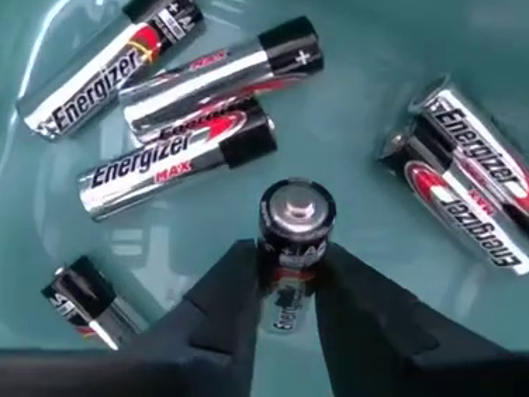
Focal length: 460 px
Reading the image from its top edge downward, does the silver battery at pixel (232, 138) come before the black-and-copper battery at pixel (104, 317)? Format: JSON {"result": "yes"}
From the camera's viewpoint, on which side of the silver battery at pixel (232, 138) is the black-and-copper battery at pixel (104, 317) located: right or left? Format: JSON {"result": "left"}
